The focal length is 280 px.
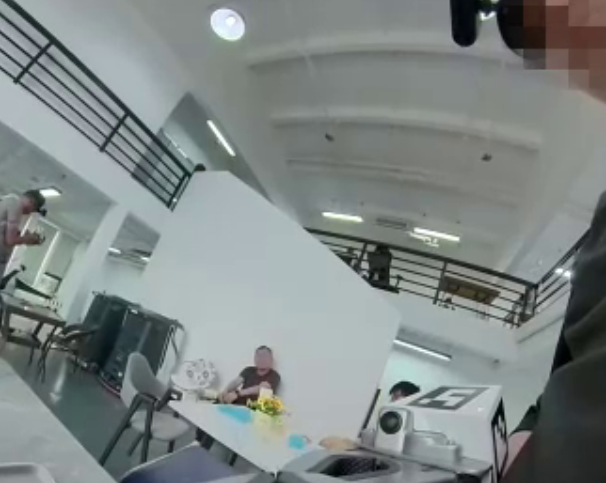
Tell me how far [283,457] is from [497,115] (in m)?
5.102

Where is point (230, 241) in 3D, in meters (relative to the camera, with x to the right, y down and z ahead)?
(-0.940, -0.022, 3.715)

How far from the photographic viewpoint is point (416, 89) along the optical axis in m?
4.380

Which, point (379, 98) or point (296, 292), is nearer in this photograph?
point (296, 292)

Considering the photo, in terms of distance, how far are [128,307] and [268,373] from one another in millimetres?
1872

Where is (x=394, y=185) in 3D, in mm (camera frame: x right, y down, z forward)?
(1873, -1209, 6055)

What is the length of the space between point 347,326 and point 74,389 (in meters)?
2.818

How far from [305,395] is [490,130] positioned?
15.186 ft

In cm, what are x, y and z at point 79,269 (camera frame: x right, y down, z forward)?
(-306.8, 21.0, 330.3)

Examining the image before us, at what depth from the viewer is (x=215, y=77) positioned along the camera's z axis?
16.146ft

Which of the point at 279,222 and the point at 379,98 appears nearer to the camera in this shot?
the point at 279,222

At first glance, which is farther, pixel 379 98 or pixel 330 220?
pixel 330 220

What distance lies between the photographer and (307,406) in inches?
95.26

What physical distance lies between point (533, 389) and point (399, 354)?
205.4cm

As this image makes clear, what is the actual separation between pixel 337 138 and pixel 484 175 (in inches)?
108.98

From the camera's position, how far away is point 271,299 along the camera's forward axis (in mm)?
3123

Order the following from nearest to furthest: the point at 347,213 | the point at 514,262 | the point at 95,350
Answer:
the point at 95,350
the point at 514,262
the point at 347,213

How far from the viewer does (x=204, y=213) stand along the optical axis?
4129 millimetres

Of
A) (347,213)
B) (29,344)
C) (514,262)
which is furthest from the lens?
(347,213)

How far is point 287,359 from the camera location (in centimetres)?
271.4

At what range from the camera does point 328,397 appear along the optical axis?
2.440m

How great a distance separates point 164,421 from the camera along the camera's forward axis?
1393 mm

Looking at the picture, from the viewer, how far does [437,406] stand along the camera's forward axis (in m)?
0.186
